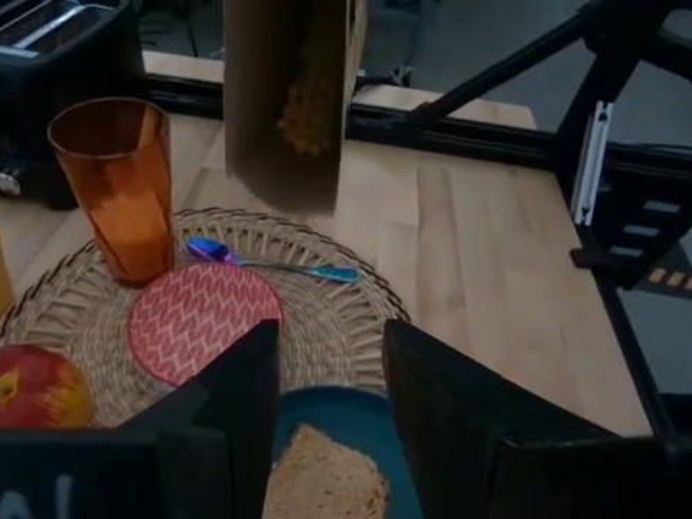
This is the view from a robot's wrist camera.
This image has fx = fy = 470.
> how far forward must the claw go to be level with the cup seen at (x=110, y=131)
12.5 inches.
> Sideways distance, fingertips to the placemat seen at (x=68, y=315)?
Left 8.7 inches.
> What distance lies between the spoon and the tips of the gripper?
14.9 inches.
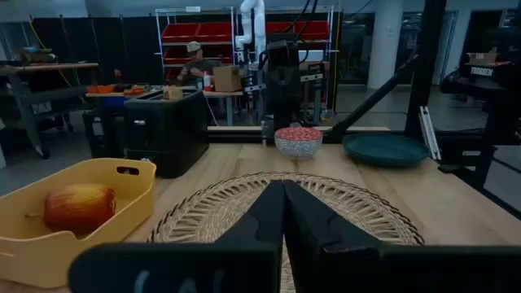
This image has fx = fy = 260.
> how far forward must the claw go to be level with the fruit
8.6 inches.
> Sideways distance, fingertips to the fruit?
Left 10.4 inches.
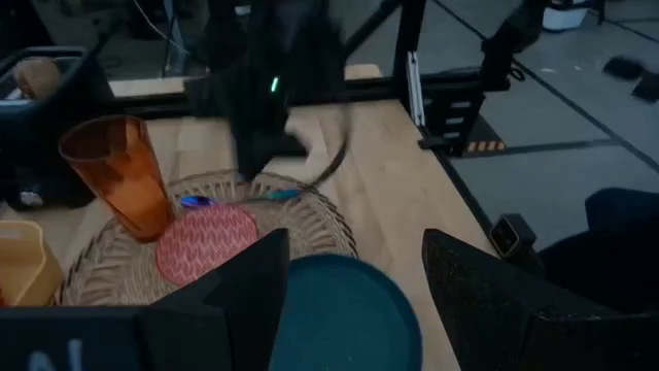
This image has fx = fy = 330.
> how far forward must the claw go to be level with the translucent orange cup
10.2 inches.
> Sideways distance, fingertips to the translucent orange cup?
Left 9.8 inches.
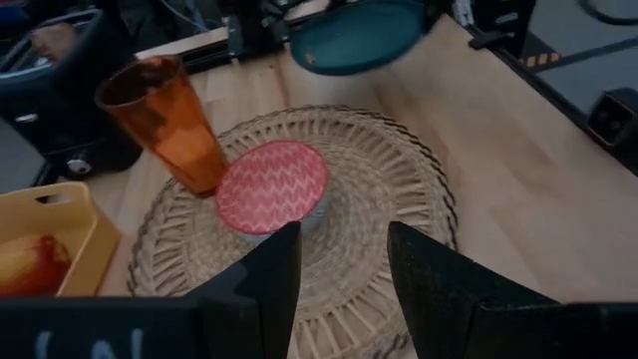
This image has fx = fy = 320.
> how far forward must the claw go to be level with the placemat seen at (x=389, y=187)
10.0 inches.
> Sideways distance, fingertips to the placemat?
Right 2.7 inches.
